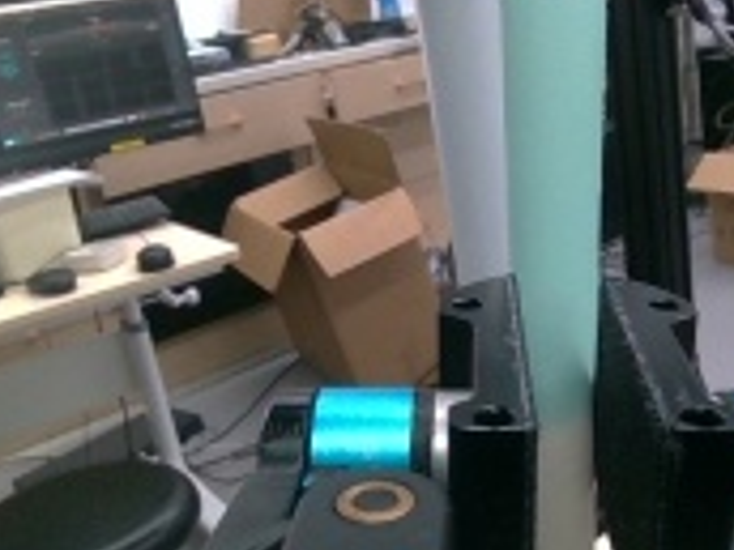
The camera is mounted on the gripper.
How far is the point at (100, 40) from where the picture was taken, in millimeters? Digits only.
1807
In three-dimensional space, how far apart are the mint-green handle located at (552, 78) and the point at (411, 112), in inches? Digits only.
115.3
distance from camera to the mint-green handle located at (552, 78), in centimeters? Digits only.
9.9
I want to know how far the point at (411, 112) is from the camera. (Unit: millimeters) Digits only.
2982
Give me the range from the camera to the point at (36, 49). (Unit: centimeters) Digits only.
174.3
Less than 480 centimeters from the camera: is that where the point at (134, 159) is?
Yes
